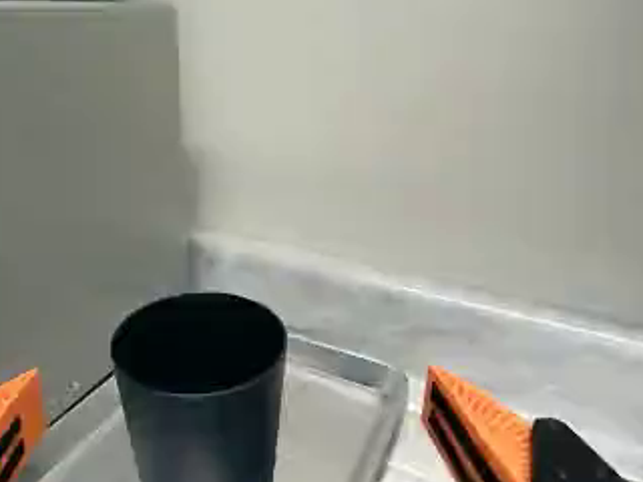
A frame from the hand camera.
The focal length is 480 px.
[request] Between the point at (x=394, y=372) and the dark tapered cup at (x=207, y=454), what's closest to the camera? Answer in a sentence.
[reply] Comparing the point at (x=394, y=372) with the dark tapered cup at (x=207, y=454), the nearer to the camera is the dark tapered cup at (x=207, y=454).
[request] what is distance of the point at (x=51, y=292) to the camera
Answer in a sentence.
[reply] The image puts the point at (x=51, y=292) at a depth of 313 millimeters.
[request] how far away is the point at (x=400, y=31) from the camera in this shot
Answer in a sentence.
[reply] The distance from the camera to the point at (x=400, y=31) is 412 millimeters.
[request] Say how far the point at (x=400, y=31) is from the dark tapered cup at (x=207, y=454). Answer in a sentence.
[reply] Measured point to point, the point at (x=400, y=31) and the dark tapered cup at (x=207, y=454) are 351 millimeters apart.
